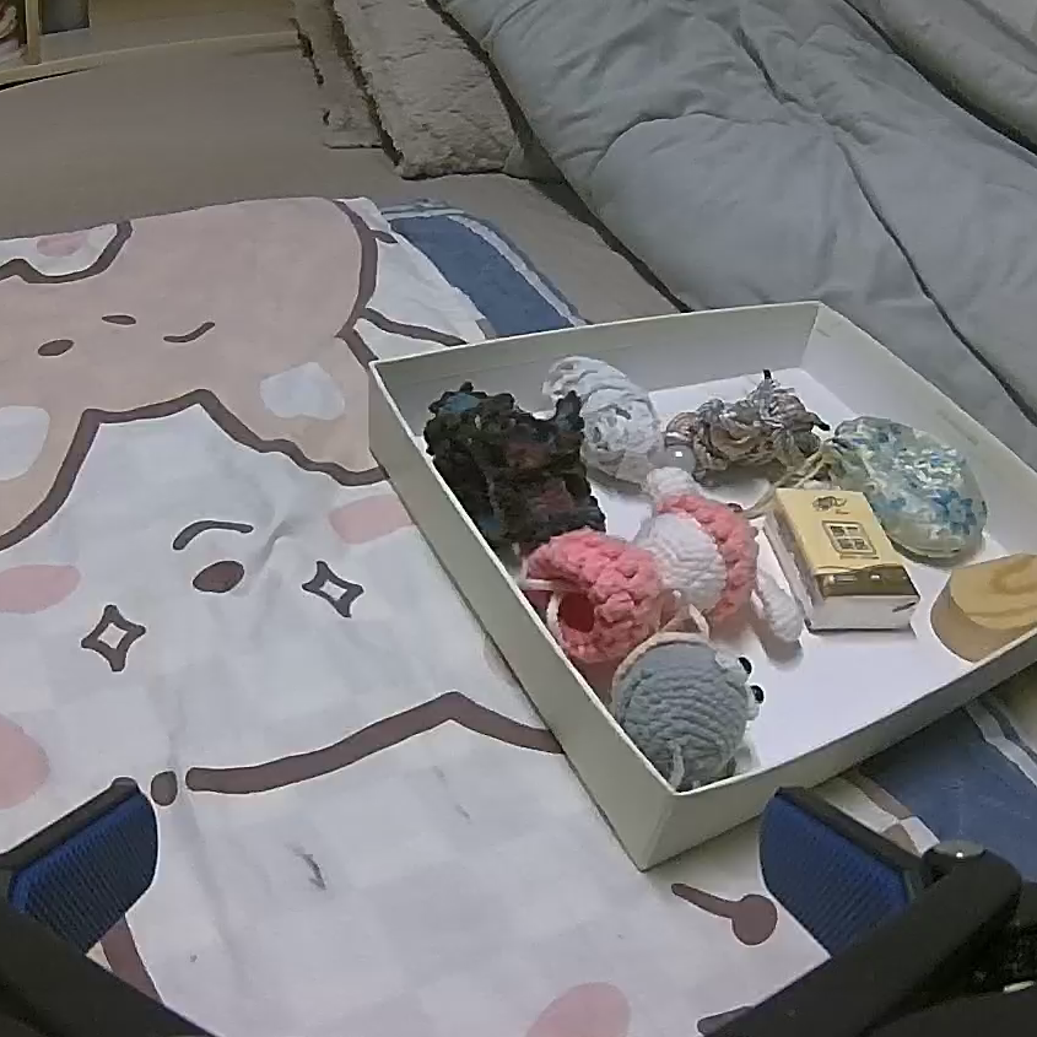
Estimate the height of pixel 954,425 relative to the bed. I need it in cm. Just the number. 4.7
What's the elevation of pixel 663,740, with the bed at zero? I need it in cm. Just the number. 4.1
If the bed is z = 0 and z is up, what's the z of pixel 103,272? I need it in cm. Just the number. 0.0
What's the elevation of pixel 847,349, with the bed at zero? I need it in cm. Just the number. 4.0
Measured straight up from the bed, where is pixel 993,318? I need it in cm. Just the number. 10.1
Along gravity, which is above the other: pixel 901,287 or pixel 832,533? pixel 901,287
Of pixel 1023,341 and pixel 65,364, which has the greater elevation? pixel 1023,341
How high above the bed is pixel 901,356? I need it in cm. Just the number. 5.4
